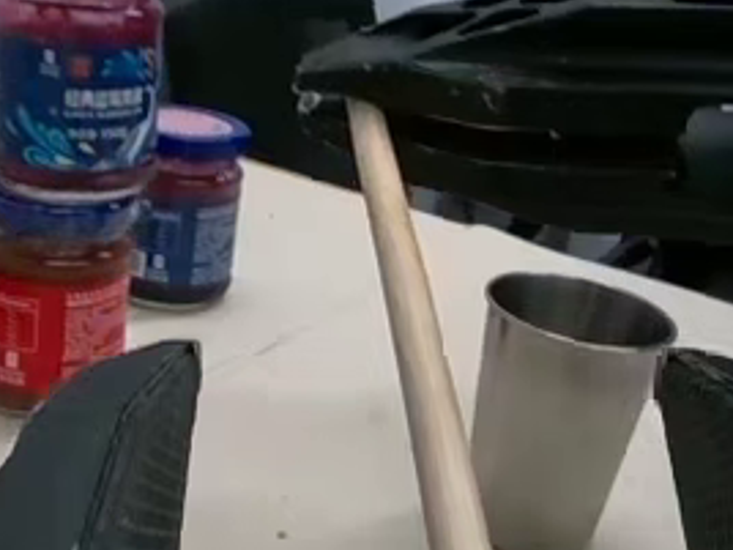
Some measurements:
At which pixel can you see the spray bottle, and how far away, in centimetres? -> no spray bottle visible
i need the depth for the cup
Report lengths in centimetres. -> 33.9 cm
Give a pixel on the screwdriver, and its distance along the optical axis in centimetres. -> not in the image
